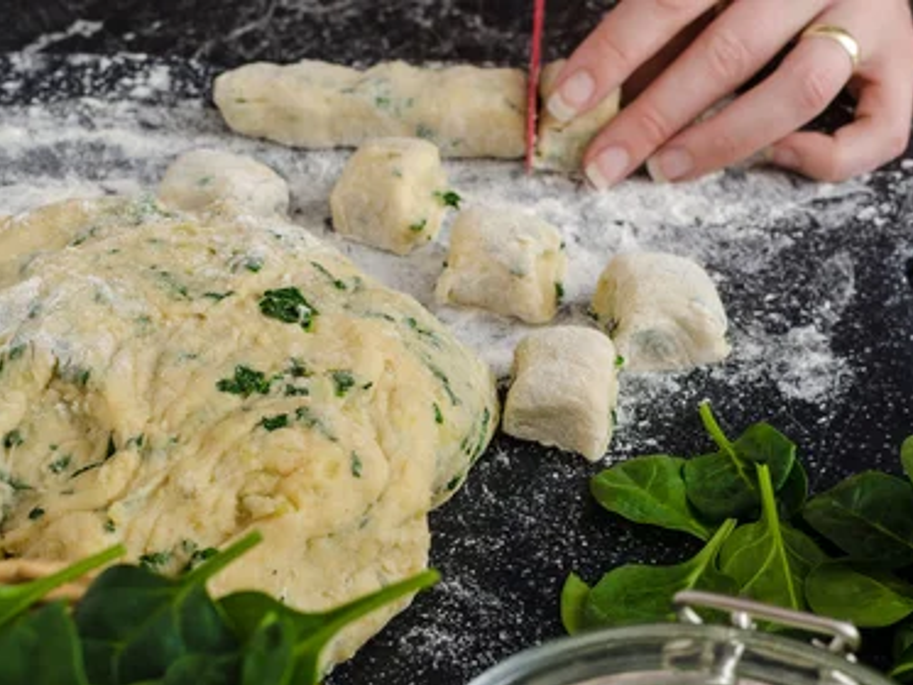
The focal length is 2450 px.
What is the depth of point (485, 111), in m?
0.72
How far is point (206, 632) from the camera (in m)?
0.45
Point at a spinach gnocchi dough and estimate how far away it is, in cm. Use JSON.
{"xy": [143, 397], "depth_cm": 60.0}
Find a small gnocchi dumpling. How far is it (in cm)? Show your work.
Pixel: (564, 390)
Opposite edges: (561, 326), (566, 451)
Apparent span = √((566 − 561)² + (451 − 326)²) = 125 px
True span ≈ 3.2 cm
Depth = focal length × true span / apparent span = 2450 × 3.2 / 125 = 62.7 cm
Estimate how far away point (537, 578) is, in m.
0.61
